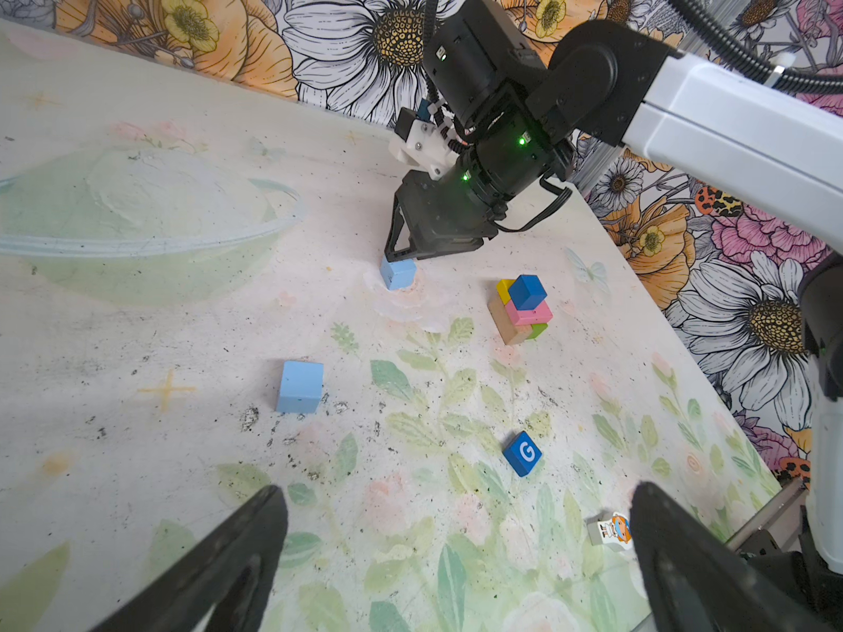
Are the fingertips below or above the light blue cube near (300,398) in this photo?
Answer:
The fingertips appear below the light blue cube near (300,398) in the photo.
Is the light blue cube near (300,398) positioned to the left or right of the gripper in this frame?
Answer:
Easy: left.
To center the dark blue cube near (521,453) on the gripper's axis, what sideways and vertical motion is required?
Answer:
The sideways and vertical offset from the gripper's axis to the dark blue cube near (521,453) is 0.064 metres to the right and 0.199 metres down.
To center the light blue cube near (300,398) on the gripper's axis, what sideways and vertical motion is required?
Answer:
You'd move 0.123 metres to the left and 0.099 metres down.
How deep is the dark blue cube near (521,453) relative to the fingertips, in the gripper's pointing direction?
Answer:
0.196 metres along the approach axis.
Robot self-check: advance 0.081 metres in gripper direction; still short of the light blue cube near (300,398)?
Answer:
yes
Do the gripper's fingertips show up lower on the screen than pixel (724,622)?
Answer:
No.
